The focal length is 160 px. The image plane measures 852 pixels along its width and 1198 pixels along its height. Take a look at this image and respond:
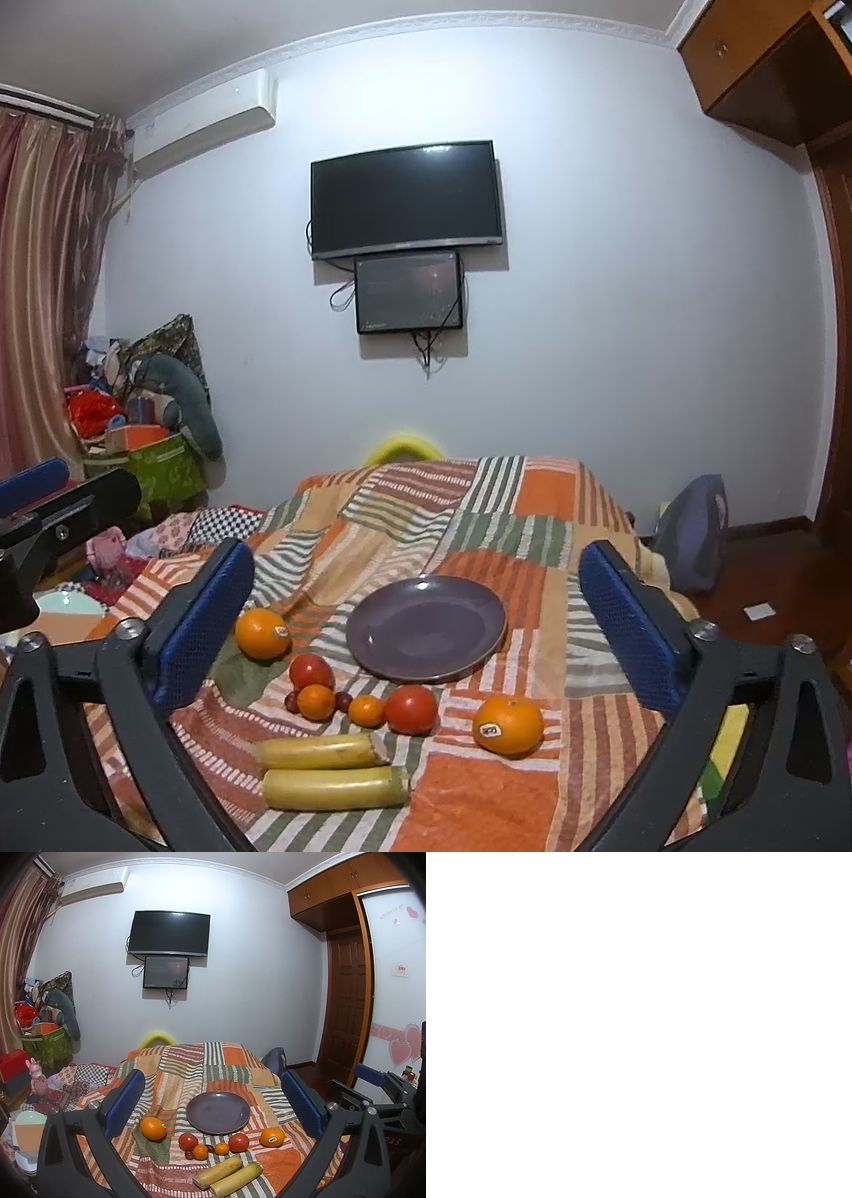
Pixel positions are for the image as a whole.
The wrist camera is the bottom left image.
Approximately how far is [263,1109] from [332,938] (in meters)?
2.40

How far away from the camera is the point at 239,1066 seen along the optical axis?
29.20 inches

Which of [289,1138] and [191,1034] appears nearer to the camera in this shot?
[289,1138]

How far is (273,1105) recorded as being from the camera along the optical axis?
466 millimetres

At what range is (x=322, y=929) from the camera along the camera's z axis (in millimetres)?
1648

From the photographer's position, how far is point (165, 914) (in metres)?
1.21

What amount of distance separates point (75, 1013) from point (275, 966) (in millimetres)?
2180

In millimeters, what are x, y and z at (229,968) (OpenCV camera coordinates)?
(150, -537, 1536)

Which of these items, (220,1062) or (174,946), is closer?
(220,1062)

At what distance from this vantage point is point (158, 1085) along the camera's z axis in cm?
54.2

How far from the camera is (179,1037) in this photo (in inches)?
60.58

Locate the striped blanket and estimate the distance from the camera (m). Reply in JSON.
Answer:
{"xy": [173, 1065], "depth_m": 0.677}

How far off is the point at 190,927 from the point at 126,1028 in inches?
43.31

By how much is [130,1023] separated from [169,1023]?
379 millimetres

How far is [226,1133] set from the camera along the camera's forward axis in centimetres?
35.8

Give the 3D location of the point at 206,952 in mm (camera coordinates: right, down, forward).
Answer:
(-66, -640, 1383)

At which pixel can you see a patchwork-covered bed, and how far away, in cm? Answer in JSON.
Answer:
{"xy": [186, 1065], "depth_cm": 71.5}

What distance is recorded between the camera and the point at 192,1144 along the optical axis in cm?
29.6

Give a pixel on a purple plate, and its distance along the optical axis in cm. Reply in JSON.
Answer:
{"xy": [218, 1113], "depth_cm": 45.1}

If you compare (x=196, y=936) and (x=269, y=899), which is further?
(x=269, y=899)
